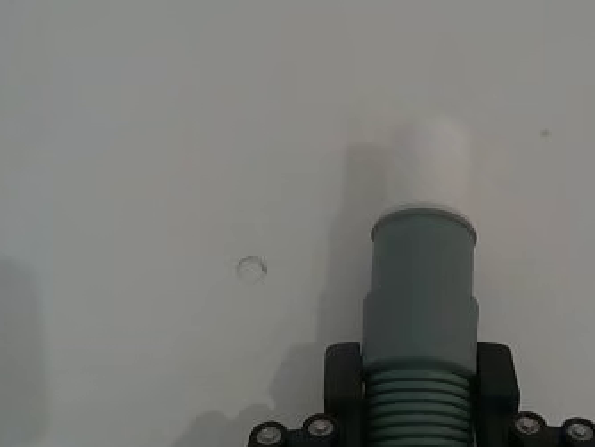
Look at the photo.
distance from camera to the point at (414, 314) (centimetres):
15.9
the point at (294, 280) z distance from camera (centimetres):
18.4
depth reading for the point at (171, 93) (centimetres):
20.7
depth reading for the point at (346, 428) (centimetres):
14.9
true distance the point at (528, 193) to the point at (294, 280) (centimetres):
6.9
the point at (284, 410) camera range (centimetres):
17.0
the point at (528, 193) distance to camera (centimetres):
19.0
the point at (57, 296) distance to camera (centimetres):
18.2
